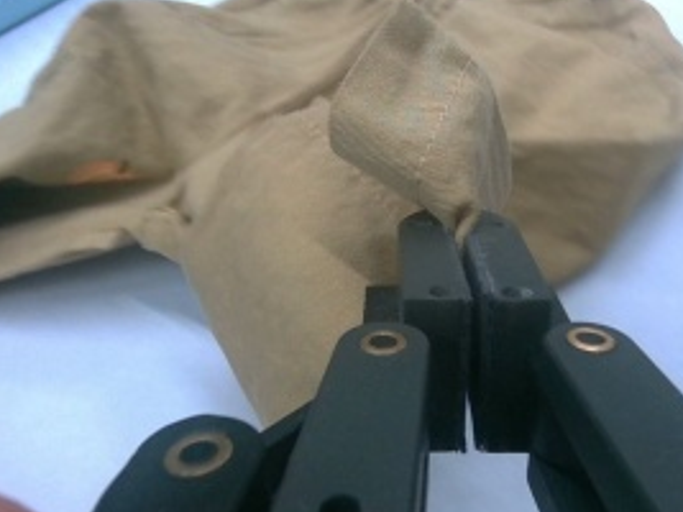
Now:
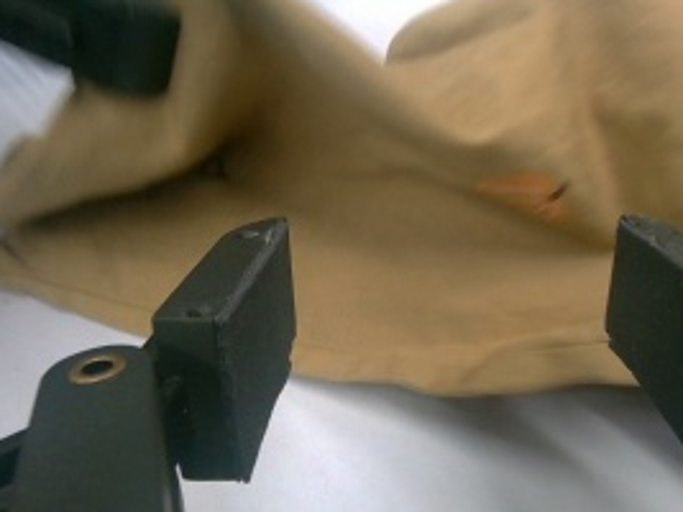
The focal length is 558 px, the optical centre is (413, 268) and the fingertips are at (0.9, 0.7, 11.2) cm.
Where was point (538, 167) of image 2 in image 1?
[100, 156]
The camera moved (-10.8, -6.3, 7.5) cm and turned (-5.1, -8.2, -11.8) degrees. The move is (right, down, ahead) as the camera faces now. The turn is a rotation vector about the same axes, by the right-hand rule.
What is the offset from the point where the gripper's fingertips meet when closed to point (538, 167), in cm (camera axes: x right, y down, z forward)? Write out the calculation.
In image 1: (100, 156)
Lens distortion: small
Without the rotation = (100, 156) rotated by (5.1, 8.2, 11.8) degrees = (223, 60)
Parallax in x = 223 - 538 = -315 px
Pixels from centre = 223 - 413 = -190 px
Depth = (focal length * move right - pixels from centre * move ahead) / parallax = (558 * (-10.8) - (-190) * 7.5) / (-315) = (-6026.4 - (-1425)) / (-315) = -4601.4 / (-315) = 14.6 cm
Right of the camera = (x - centre x) * depth / focal length = (538 - 413) * 14.6 / 558 = 3.3 cm
Down from the camera = (y - centre y) * depth / focal length = (167 - 268) * 14.6 / 558 = -2.6 cm
From the fingertips = (right, down, depth) - fingertips = (3.3, -2.6, 14.6) - (0.9, 0.7, 11.2) = (2.4, -3.3, 3.4) cm
Between the fingers? no
